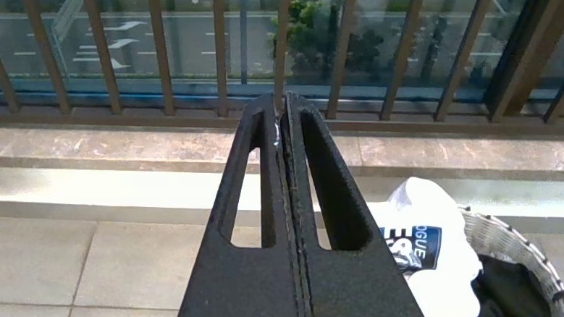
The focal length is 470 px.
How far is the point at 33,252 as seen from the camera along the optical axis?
1196mm

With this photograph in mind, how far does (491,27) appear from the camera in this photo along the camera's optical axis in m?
1.010

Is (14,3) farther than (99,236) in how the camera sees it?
No

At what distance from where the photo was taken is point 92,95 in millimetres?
1098

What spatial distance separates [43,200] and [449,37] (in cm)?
108.0

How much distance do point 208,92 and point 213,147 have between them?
132 mm

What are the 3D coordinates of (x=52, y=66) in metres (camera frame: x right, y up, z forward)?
(-0.515, 0.205, 0.997)

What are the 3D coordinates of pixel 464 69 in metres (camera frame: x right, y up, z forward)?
(0.387, 0.194, 1.033)

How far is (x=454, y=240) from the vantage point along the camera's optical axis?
0.832m

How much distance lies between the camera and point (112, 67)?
100.2 centimetres

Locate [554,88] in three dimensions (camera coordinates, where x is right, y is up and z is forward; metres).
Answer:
(0.633, 0.166, 1.147)

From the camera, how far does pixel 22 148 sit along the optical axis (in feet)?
3.515

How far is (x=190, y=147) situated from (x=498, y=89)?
2.368 feet

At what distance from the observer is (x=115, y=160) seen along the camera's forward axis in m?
1.076

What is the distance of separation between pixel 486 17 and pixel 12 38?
1.010m

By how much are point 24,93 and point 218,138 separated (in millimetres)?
488

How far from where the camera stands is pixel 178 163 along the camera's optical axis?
1.085 metres

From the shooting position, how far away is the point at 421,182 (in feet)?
3.064

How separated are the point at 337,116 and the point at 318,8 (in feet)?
0.933
